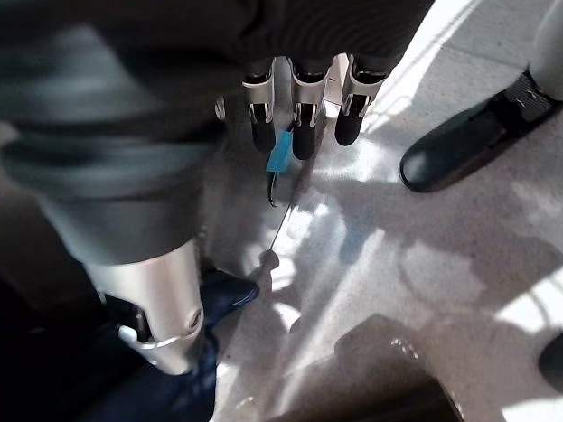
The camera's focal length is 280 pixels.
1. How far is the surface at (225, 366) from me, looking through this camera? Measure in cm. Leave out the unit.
48.1
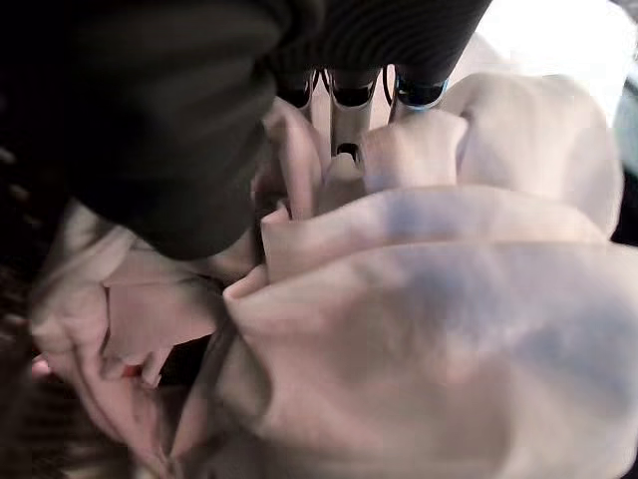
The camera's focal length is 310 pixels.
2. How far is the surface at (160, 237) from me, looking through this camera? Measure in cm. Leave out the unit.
8.0
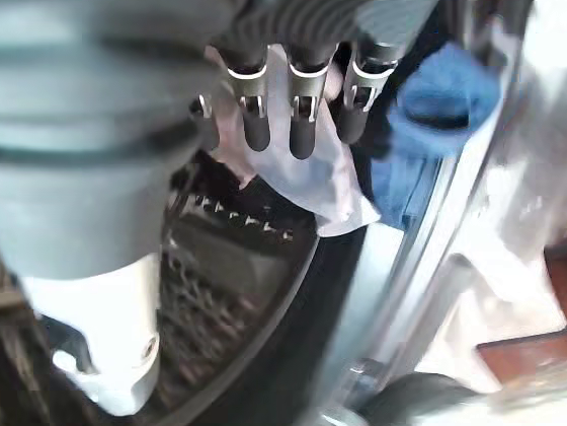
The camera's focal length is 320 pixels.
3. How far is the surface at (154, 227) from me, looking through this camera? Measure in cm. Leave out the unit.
6.6
